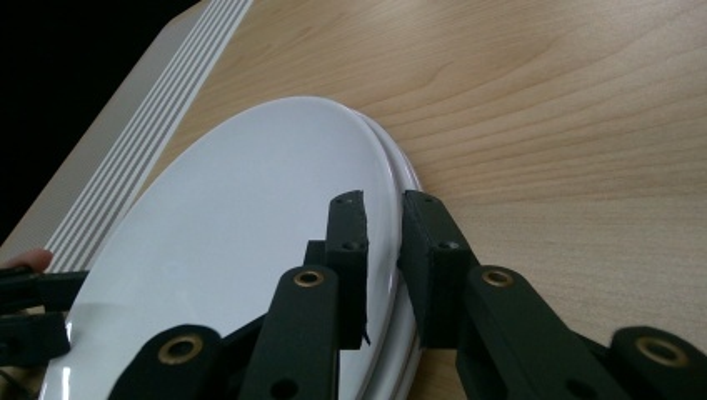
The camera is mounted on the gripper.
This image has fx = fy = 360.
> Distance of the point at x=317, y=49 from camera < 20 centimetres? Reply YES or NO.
NO
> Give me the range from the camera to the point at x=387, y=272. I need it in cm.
10 centimetres
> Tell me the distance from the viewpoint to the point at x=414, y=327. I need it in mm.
94 millimetres
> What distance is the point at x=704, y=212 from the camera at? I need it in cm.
10 centimetres
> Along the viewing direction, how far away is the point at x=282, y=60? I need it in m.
0.30 metres
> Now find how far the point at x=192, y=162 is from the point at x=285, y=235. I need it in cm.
9 centimetres
